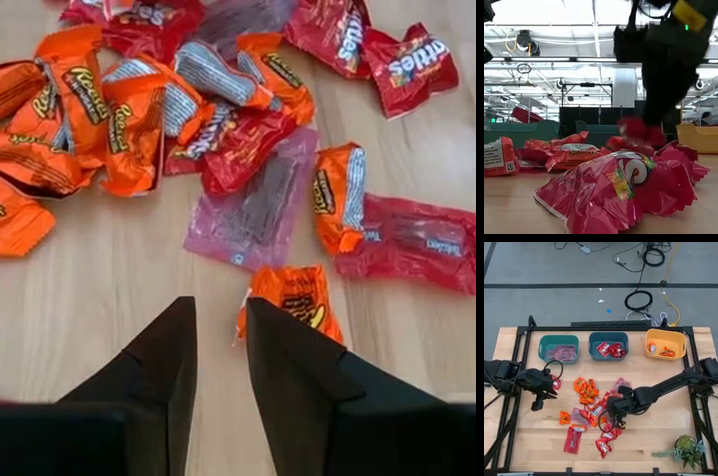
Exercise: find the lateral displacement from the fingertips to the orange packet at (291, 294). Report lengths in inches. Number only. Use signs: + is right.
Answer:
1.8
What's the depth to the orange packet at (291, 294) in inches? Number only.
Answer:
9.4
